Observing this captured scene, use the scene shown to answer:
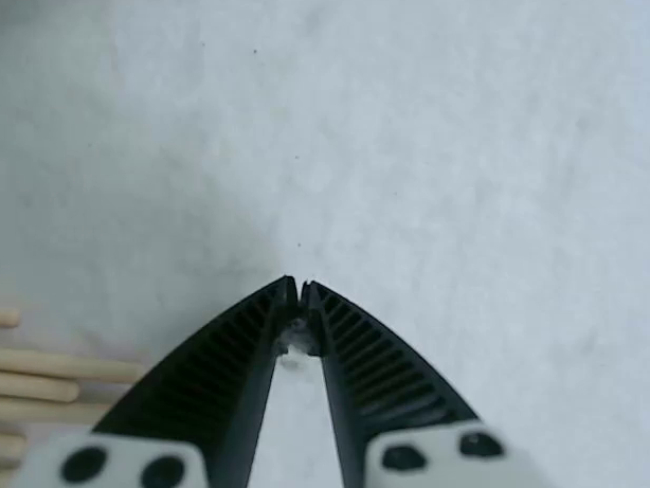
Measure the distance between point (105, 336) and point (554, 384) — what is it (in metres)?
0.170

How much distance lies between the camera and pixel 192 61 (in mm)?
166

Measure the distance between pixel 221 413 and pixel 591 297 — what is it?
0.555ft

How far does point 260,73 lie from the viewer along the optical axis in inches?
6.76

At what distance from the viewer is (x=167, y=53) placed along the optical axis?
6.48 inches

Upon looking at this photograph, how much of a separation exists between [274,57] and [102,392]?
129 mm

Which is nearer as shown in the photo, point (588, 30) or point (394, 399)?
point (394, 399)

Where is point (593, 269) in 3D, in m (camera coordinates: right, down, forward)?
(0.111, 0.010, 0.202)

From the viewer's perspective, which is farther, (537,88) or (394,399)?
(537,88)

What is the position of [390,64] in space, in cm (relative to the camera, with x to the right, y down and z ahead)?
(2.5, -6.9, 18.3)

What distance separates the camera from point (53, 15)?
15.8 centimetres

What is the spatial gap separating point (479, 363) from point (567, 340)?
0.132 ft

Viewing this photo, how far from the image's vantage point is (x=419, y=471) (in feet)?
0.258

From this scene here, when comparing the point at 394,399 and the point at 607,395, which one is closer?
the point at 394,399

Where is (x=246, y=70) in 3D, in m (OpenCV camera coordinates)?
(-0.028, -0.062, 0.170)

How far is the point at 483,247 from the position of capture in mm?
191

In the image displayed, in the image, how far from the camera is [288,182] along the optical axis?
0.568 feet

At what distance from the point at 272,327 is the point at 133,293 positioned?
0.064 m

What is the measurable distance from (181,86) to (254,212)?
5.0 centimetres

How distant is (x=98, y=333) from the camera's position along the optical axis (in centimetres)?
15.8

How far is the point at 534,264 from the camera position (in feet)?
0.642
